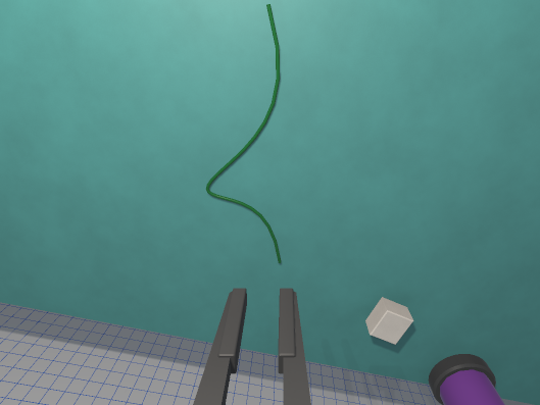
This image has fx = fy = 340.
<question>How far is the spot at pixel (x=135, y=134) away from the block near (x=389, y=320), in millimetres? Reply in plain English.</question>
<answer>Just about 381 mm.</answer>
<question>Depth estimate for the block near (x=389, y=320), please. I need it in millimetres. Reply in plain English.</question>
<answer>It's roughly 432 mm from the lens.</answer>
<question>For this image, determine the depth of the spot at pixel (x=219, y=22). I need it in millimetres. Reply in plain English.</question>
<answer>Looks like 334 mm.</answer>
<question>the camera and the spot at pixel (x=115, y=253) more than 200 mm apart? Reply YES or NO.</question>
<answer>YES</answer>
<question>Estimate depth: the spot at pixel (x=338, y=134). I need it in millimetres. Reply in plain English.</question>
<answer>Somewhere near 370 mm.</answer>
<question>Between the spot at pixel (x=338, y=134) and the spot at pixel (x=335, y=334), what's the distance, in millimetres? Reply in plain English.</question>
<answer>Looks like 284 mm.</answer>
